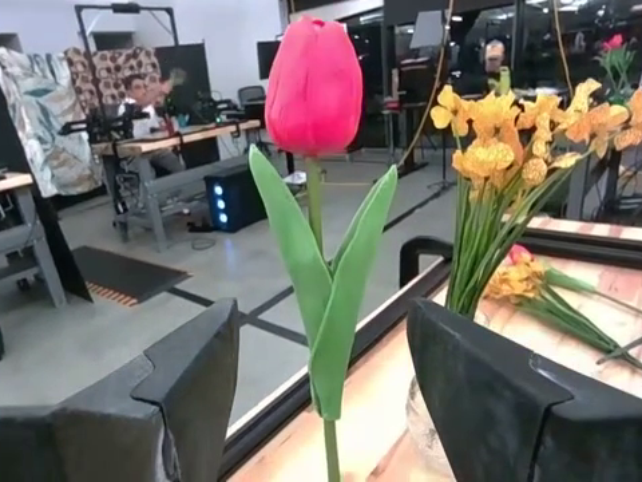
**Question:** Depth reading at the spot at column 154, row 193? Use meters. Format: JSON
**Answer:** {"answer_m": 3.23}

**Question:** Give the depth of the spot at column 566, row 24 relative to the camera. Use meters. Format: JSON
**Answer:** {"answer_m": 4.05}

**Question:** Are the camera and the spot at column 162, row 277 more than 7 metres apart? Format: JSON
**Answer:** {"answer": false}

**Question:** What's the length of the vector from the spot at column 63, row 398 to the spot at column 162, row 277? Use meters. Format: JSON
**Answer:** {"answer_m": 1.19}

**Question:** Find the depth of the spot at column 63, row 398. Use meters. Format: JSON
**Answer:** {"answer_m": 1.81}

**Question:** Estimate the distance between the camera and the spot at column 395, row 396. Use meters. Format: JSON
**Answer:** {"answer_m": 0.46}

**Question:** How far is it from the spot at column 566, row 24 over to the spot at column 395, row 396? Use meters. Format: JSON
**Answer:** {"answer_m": 4.65}

